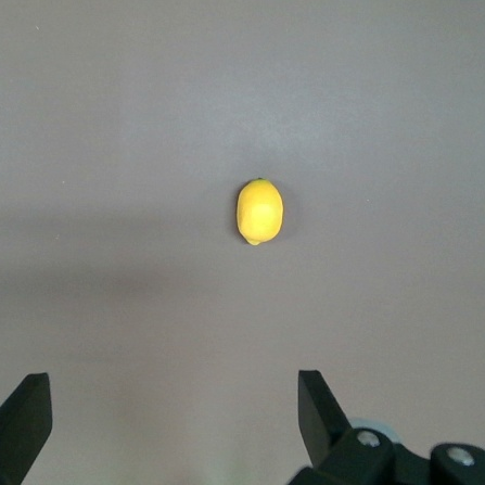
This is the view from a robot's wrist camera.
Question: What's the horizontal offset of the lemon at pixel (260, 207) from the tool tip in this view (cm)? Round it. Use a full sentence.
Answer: The off-center distance of the lemon at pixel (260, 207) from the gripper centerline is 9 centimeters right.

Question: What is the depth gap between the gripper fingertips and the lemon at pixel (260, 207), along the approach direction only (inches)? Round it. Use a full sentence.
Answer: The approach-axis offset between the TCP and the lemon at pixel (260, 207) is 15 inches.

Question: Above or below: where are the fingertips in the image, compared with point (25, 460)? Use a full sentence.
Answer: The fingertips appear above point (25, 460) in the image.

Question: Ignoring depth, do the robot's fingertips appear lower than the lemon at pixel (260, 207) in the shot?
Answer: Yes.

